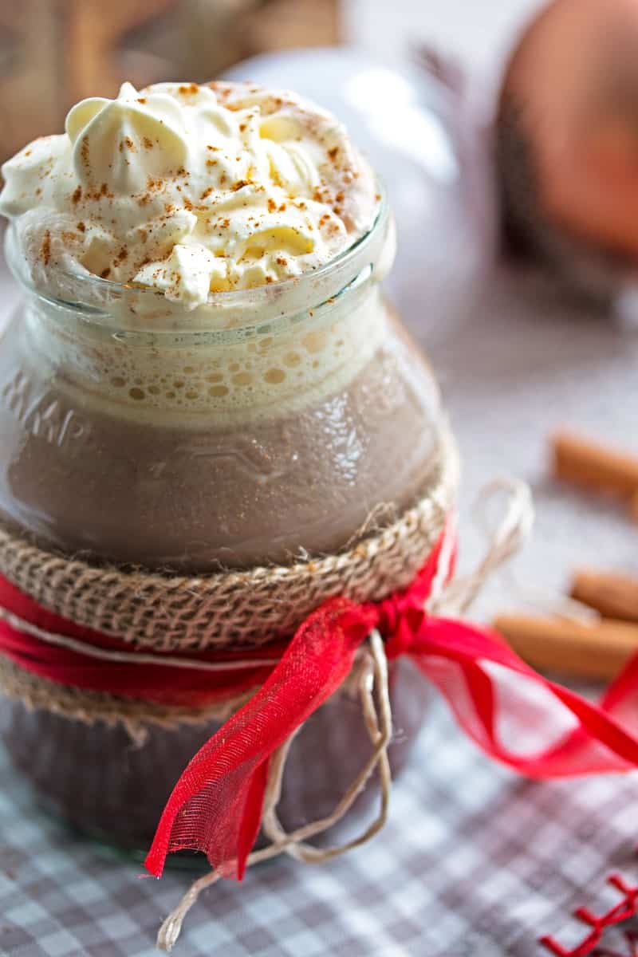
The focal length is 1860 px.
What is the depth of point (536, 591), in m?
0.438
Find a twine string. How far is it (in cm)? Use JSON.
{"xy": [371, 714], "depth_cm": 33.0}
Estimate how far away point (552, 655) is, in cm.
40.9
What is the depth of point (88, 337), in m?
0.310
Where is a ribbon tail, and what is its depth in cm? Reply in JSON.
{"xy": [252, 743], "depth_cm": 31.9}
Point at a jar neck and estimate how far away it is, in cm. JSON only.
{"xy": [210, 358], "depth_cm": 30.7}
